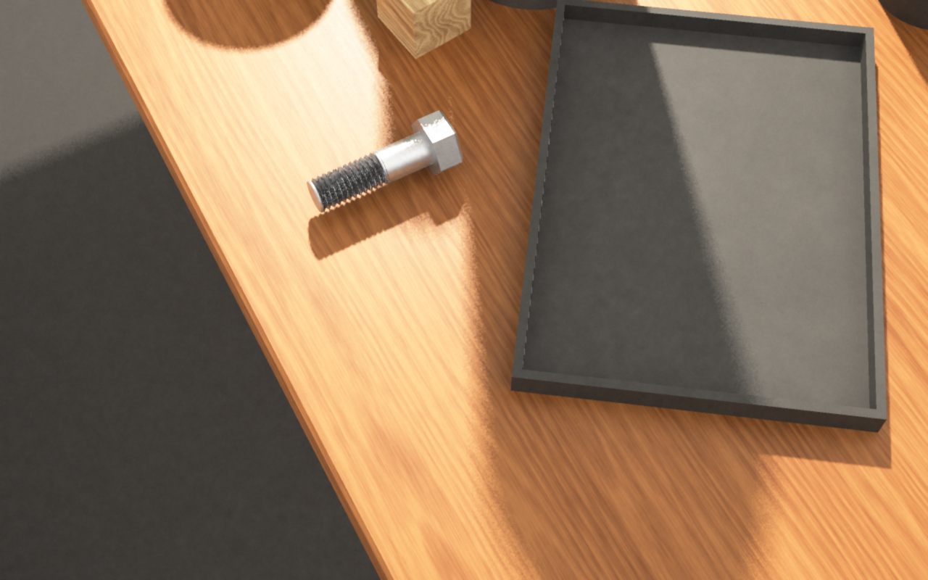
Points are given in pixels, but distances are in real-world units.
How far apart, point to point, are pixel (689, 354) and pixel (922, 112)? Answer in a sentence. -> The segment joining pixel (689, 354) and pixel (922, 112) has a length of 17.4 cm.
The tray at (707, 218) vs pixel (60, 181): is the first one nearer the camera? (Y/N) -> Y
What depth would a depth sensor at the camera report for pixel (908, 389)? Tell me briefly. -> Pixel (908, 389) appears at a camera distance of 54.6 cm.
What's the depth to the bolt at (391, 162)? Answer in a sentence. -> The distance between the lens and the bolt at (391, 162) is 57.9 cm.
How far is the tray at (707, 218) from the bolt at (391, 162)? Answer in a sentence. -> The actual distance between the tray at (707, 218) and the bolt at (391, 162) is close to 14.1 cm.
